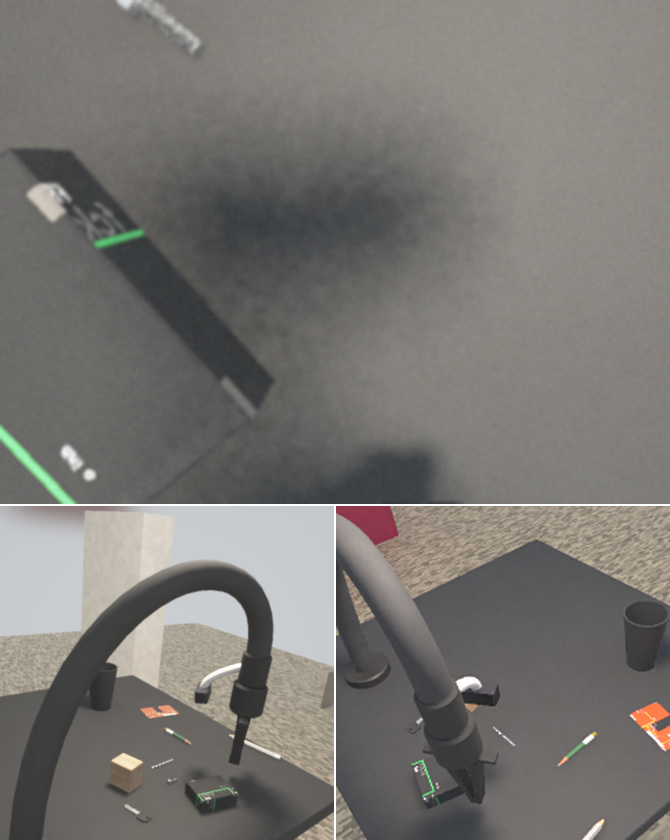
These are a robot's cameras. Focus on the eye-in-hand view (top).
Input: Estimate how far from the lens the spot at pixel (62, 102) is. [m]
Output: Approximately 0.157 metres
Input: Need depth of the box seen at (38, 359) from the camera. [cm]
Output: Approximately 14.0 centimetres
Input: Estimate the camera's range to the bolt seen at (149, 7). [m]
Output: Approximately 0.146 metres
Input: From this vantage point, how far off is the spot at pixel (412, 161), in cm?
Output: Approximately 15.0 centimetres
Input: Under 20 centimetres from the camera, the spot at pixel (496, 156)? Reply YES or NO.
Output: YES
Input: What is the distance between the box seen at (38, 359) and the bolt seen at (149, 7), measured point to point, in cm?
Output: Approximately 7.7 centimetres
